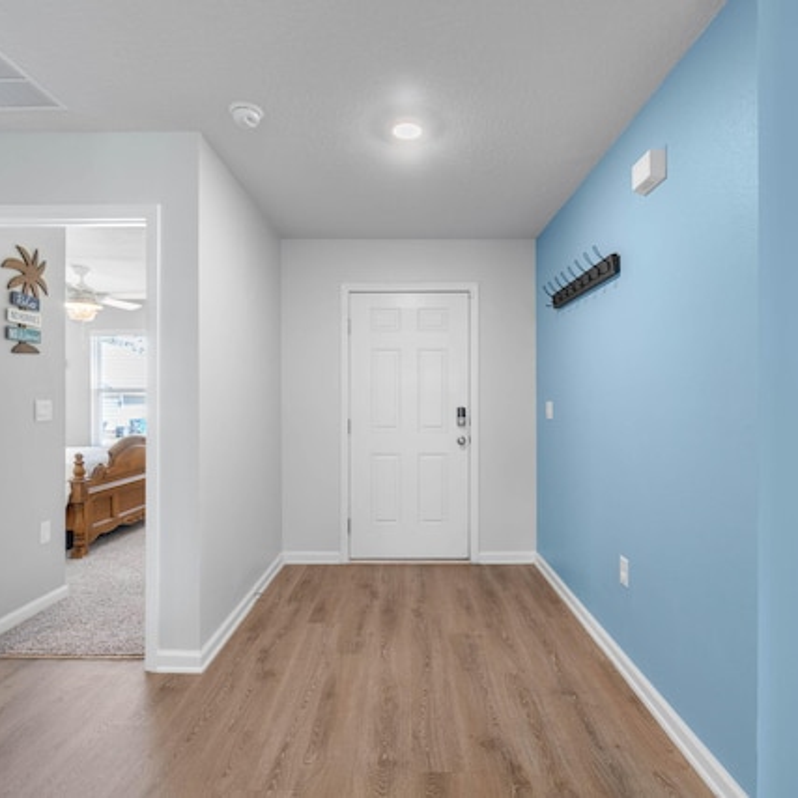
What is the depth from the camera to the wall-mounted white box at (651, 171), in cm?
210.0
